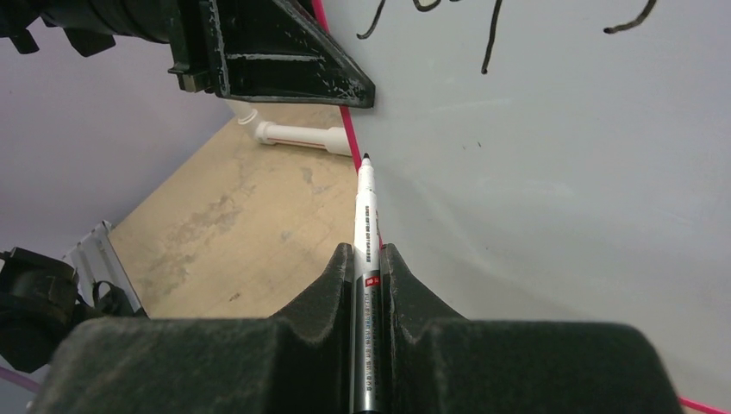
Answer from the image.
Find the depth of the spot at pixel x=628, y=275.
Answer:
17.9 cm
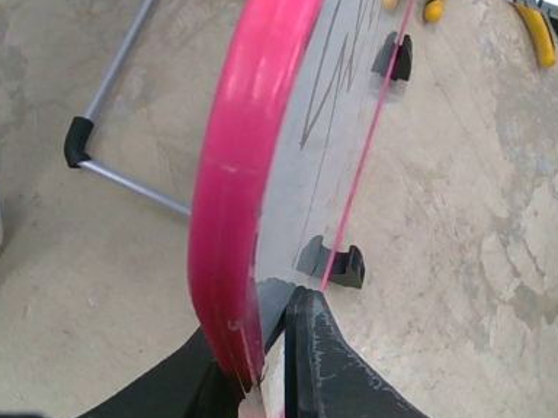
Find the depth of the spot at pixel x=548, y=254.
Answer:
42.1 cm
